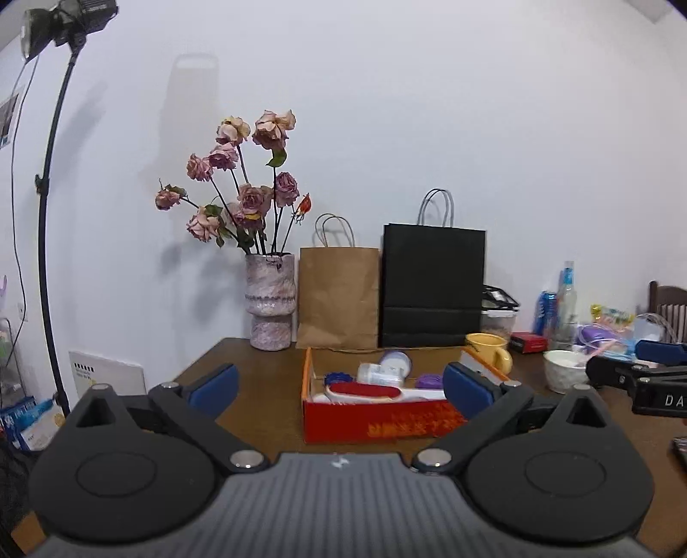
Operator: From this vantage point, how far off is the brown table at <257, 386>? (in meters) Number only.
Robot: 0.579
Operator: which is nearer, the red cardboard box at <386, 423> or the spot at <329, 65>
Robot: red cardboard box at <386, 423>
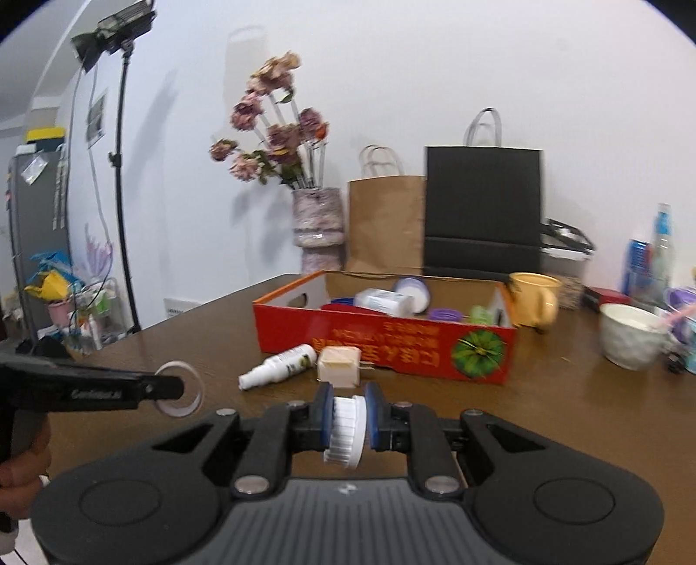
Operator: From this vantage point, how far off is the spot at <563, 132>? (in meters) Number only.
Robot: 0.530
Operator: which is nearer, the ribbed white lid at <346, 432> or the spot at <558, 250>
Robot: ribbed white lid at <346, 432>
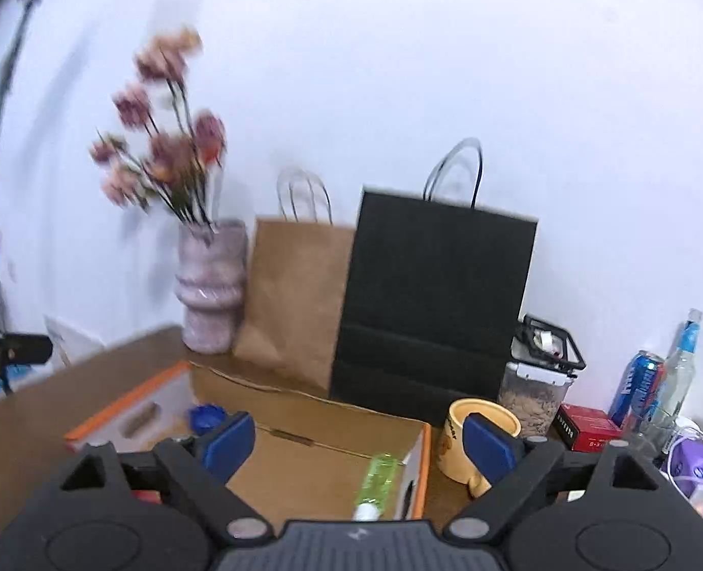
Operator: From this vantage point, how far off is the spot at <276, 345>? (in meters) Number only.
Robot: 0.642
Operator: which is nearer, the food jar at <537, 394> or the green bottle at <378, 483>
Robot: green bottle
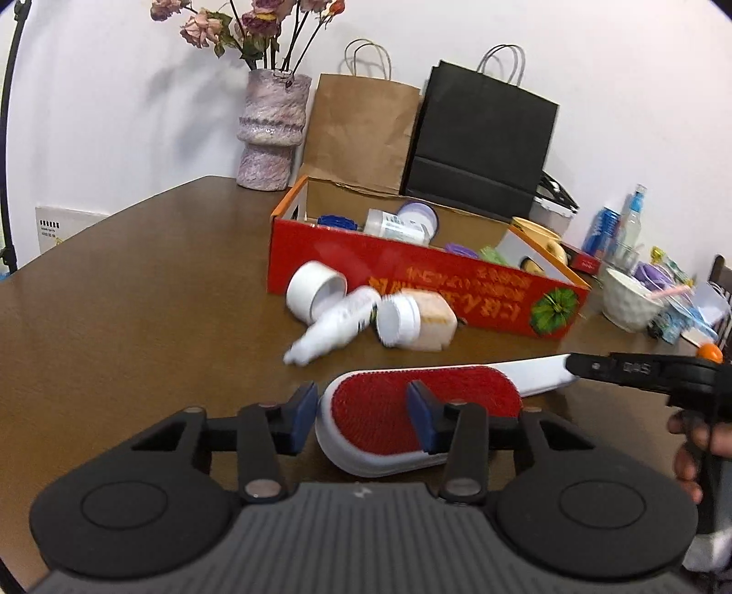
Operator: From this vantage point, how far off is the black bag at <481, 141>? (in meters) Number only.
Robot: 0.551
Operator: which is nearer, the brown paper bag at <361, 133> or the red cardboard box at <411, 283>
Robot: red cardboard box
